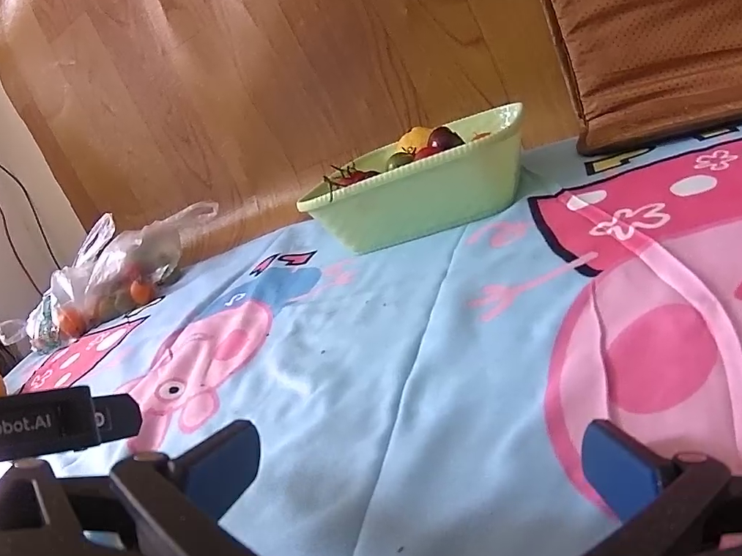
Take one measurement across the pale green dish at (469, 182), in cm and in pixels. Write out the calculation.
Physical size ≈ 15.1 cm
Edges: (316, 220), (520, 152)
Size in pixels = √((520 − 316)² + (220 − 152)²) = 215 px
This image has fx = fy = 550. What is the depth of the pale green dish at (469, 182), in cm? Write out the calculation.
Distance = focal length × physical size / size in pixels = 550 × 15.1 / 215 = 38.6 cm
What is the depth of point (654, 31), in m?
0.441
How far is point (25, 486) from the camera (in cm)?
6.5
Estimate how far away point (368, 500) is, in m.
0.178
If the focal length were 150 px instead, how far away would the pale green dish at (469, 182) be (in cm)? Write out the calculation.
Distance = focal length × physical size / size in pixels = 150 × 15.1 / 215 = 10.5 cm
